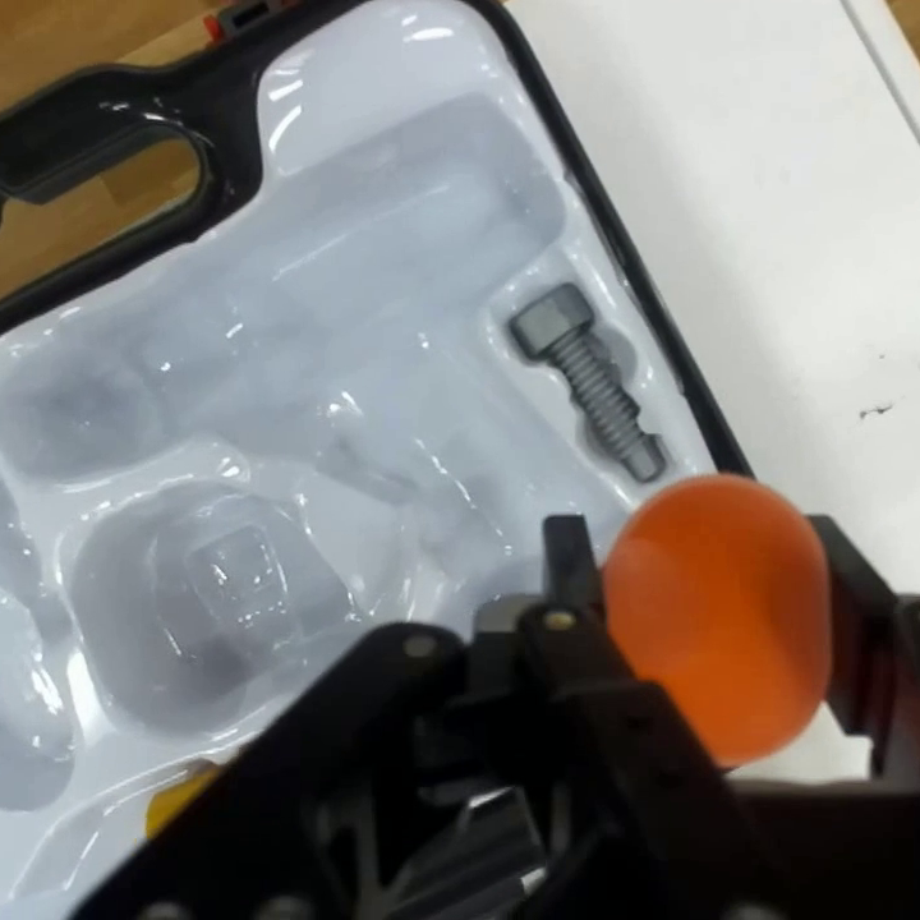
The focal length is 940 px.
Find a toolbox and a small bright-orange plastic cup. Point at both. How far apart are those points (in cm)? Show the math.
Toolbox: pixel (73, 519), depth ~ 24.0 cm
Small bright-orange plastic cup: pixel (714, 566), depth ~ 15.5 cm
Difference across the image ~ 14.7 cm
Depth difference = 24.0 - 15.5 = 8.5 cm
Straight-line distance = sqrt(difference across the image**2 + depth difference**2) = sqrt(14.7**2 + 8.5**2) = 17.0 cm
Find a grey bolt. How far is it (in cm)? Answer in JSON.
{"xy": [551, 327], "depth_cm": 23.5}
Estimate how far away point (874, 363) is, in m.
0.29
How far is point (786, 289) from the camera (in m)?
0.29
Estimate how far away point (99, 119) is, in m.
0.24
